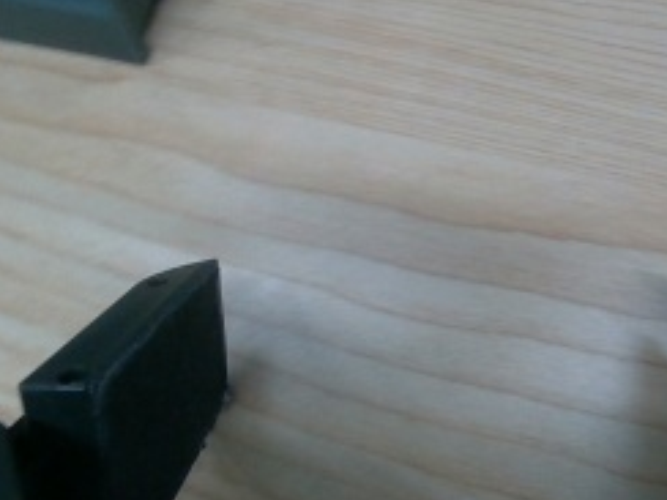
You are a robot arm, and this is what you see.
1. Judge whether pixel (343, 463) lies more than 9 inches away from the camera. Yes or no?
no
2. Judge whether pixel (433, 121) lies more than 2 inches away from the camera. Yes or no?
yes
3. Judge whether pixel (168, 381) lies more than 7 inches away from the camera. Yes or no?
no
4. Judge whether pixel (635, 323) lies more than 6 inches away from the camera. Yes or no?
no
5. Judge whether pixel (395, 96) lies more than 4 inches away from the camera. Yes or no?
yes
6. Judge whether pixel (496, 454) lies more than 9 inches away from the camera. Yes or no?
no
